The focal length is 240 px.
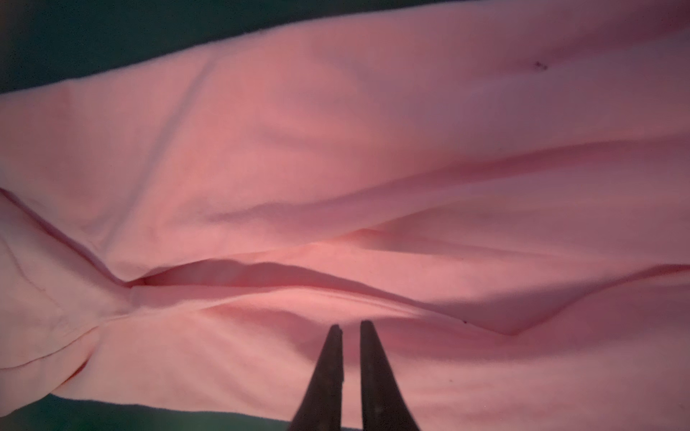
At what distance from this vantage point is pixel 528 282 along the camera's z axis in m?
0.116

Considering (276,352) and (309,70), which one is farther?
(276,352)

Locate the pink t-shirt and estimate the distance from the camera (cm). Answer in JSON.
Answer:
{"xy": [336, 168], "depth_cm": 11.6}

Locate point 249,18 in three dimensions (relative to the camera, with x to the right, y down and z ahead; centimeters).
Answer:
(-4.3, -8.0, 10.9)

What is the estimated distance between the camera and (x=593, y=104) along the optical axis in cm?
9.3

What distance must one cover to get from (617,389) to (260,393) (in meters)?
0.195

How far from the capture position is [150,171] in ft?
0.421

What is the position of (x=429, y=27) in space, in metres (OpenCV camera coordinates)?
(0.034, -0.067, 0.097)

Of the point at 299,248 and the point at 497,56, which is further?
the point at 299,248

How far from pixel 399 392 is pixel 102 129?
0.186 m

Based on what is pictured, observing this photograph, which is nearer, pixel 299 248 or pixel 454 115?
pixel 454 115

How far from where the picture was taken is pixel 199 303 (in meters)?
0.139

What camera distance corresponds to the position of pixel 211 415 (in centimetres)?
18.0

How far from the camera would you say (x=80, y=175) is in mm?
140

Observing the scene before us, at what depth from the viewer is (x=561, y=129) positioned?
0.096 meters

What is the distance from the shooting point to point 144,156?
0.130m

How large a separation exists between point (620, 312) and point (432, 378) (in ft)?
0.301

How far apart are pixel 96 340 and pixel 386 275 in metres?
0.199
